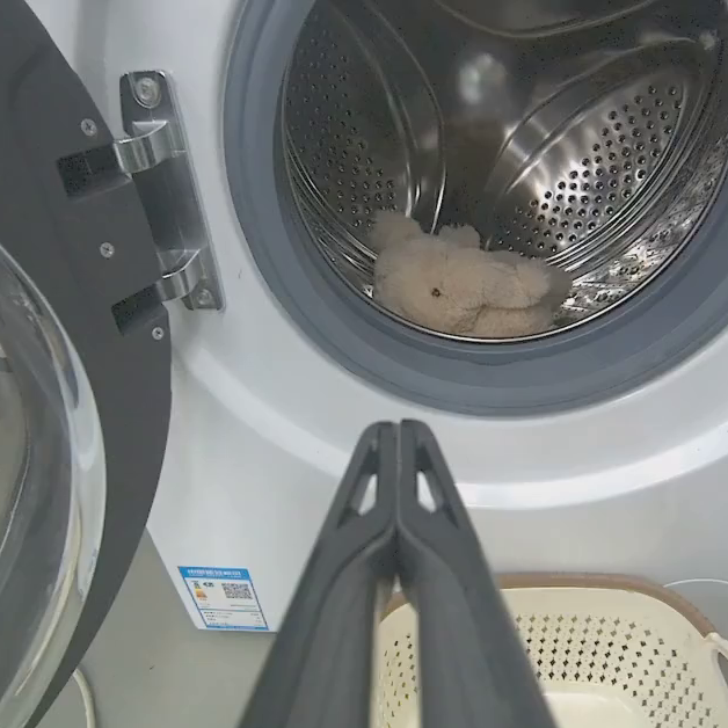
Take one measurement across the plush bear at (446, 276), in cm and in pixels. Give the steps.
True size ~ 18.2 cm
Endpoints: (376, 259), (558, 305)
Size in the image = sqrt((558 - 376)**2 + (305 - 259)**2) = 188 px
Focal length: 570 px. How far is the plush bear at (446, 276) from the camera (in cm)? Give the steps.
Depth = focal length * true size / size in the image = 570 * 18.2 / 188 = 55.2 cm
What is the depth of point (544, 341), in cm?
46.8
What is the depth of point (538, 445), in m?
0.44
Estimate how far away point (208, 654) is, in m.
0.61
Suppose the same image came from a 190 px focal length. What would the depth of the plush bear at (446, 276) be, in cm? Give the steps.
Depth = focal length * true size / size in the image = 190 * 18.2 / 188 = 18.4 cm
